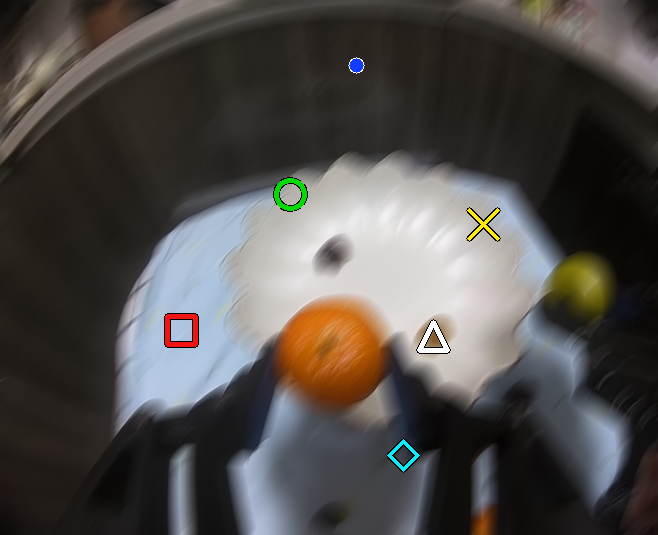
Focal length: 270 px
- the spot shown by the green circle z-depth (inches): 11.6
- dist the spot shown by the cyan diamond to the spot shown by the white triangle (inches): 4.3
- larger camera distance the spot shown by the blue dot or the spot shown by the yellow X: spot shown by the blue dot
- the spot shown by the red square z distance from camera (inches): 10.4
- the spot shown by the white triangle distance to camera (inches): 8.6
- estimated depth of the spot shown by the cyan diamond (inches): 7.1
